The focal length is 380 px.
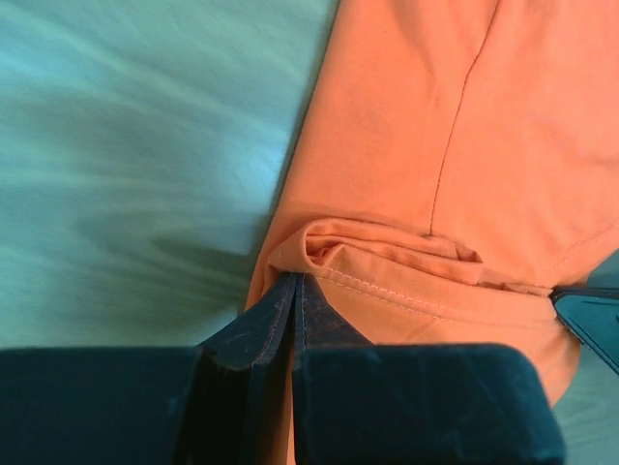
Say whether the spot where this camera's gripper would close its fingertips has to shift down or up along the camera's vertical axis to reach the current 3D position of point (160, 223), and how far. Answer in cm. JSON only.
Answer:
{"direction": "up", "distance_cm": 2.1}

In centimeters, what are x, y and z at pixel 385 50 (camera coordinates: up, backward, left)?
(7.1, -14.3, -2.8)

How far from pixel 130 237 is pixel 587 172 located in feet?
0.795

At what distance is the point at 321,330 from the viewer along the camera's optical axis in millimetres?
87

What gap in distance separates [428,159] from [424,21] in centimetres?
5.4

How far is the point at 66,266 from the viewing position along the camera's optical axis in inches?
4.65

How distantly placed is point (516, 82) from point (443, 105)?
44 millimetres

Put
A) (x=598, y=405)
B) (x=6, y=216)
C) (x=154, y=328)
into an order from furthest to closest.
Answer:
1. (x=598, y=405)
2. (x=154, y=328)
3. (x=6, y=216)

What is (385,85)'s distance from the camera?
14.7 cm

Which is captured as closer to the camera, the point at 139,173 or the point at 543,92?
the point at 139,173

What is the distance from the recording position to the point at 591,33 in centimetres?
18.3

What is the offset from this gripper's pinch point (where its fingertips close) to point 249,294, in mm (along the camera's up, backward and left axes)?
(-5, 3, 19)

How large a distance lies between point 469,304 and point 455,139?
0.283 ft

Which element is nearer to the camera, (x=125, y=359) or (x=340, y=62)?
(x=125, y=359)

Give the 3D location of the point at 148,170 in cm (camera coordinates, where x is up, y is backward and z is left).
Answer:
(2.2, -12.1, 5.3)

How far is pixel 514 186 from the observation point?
0.194 meters

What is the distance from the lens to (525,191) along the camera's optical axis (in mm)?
199

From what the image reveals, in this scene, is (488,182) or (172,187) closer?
(172,187)

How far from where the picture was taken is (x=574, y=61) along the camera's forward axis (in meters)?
0.185

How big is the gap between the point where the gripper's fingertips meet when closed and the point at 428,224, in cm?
7.0

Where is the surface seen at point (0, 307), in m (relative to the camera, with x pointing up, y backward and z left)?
(-0.021, -0.113, 0.094)

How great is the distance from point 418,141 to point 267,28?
76 mm

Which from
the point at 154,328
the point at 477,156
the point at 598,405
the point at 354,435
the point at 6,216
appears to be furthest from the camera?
the point at 598,405

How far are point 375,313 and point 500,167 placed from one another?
3.76 inches

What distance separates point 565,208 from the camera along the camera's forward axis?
21.9 centimetres

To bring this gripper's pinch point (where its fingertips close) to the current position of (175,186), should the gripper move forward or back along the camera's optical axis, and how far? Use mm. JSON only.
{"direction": "back", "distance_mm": 24}

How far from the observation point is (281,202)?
14.3 centimetres
